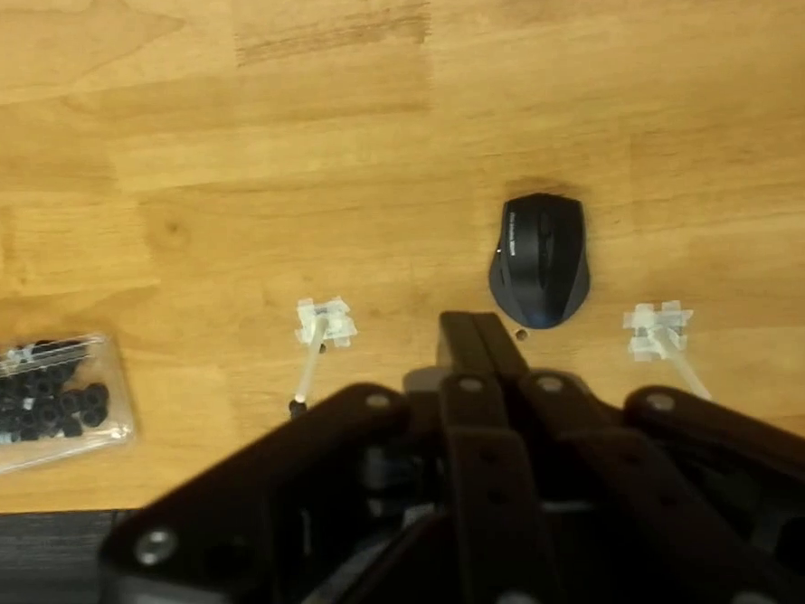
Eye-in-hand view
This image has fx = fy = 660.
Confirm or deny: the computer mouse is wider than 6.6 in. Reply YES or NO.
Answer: NO
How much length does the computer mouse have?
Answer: 4.1 in
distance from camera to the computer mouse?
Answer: 19.0 in
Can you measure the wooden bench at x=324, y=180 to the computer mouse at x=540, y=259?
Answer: 6.7 in
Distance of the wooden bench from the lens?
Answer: 19.5 in
